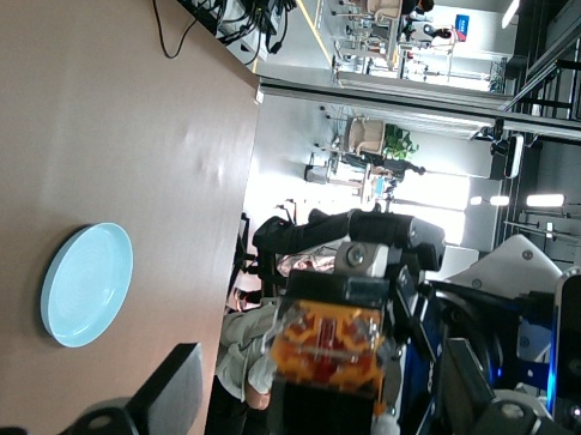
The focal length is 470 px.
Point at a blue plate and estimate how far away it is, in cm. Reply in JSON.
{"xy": [89, 276], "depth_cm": 70.1}
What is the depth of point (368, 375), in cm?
14.9
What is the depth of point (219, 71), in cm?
108.5
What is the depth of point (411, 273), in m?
0.23
